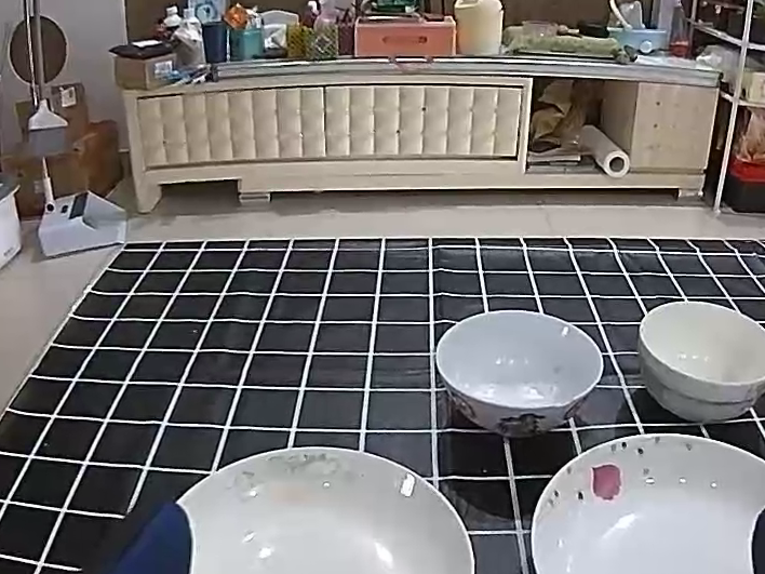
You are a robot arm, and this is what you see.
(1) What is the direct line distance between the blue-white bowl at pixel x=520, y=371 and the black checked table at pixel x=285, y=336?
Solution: I'd say 7.9 in.
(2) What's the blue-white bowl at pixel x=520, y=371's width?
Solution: The blue-white bowl at pixel x=520, y=371: about 4.5 in.
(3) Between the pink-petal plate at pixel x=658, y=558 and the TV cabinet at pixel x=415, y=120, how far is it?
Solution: approx 60.9 in
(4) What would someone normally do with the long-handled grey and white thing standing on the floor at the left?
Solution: It is a dustpan, used to collect dirt swept up from the floor.
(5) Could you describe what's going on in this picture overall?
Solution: Pale bowls and dishes, some with painted decorations, sit on a black surface with a white grid pattern. Behind them is a long cream cabinet with a padded-looking front, its top crowded with bottles, containers and other household items. Cardboard boxes and a dustpan stand on the floor to the left.
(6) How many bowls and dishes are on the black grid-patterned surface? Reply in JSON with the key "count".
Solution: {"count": 4}
